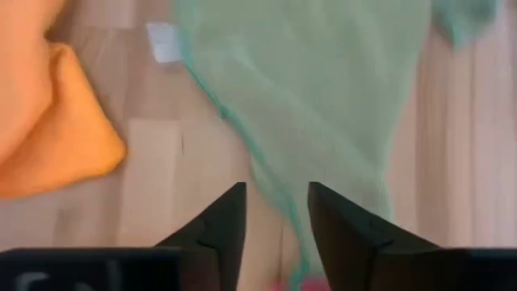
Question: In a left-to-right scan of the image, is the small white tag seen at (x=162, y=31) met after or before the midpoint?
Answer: Before.

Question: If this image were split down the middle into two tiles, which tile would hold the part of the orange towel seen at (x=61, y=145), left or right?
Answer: Left.

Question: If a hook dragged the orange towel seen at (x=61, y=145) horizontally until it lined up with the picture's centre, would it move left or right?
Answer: Right.

